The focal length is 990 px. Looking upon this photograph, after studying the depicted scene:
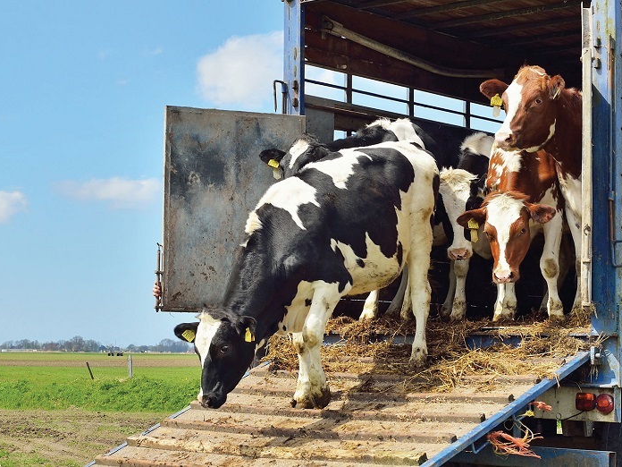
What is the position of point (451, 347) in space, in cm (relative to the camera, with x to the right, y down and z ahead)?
(112, 91, 785)

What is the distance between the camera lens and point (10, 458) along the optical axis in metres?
16.0

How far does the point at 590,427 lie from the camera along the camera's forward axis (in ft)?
24.2

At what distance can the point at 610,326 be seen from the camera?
710 centimetres

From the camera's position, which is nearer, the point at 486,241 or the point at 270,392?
the point at 270,392

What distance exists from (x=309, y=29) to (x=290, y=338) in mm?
3520

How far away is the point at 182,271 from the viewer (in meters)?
8.66

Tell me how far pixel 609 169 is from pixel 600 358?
139cm

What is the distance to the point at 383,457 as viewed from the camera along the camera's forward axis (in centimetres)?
611

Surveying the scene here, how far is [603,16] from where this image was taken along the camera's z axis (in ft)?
24.2

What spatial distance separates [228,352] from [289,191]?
1482 millimetres

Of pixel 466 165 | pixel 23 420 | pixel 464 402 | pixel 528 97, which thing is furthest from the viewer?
pixel 23 420

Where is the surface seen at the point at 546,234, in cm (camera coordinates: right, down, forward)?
(203, 1, 849)

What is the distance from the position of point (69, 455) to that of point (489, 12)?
10231 millimetres

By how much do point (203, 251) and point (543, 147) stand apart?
10.1 feet

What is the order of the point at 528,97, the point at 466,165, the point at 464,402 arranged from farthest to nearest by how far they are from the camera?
the point at 466,165 > the point at 528,97 > the point at 464,402

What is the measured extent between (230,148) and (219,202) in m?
0.52

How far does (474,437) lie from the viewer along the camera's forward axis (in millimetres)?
6172

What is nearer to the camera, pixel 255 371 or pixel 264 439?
pixel 264 439

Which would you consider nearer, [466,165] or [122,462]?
[122,462]

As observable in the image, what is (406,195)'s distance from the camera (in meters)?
8.48

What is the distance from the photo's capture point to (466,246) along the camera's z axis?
8.94m

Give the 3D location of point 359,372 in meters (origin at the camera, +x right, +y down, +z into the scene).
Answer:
(0.39, 1.13, 8.02)
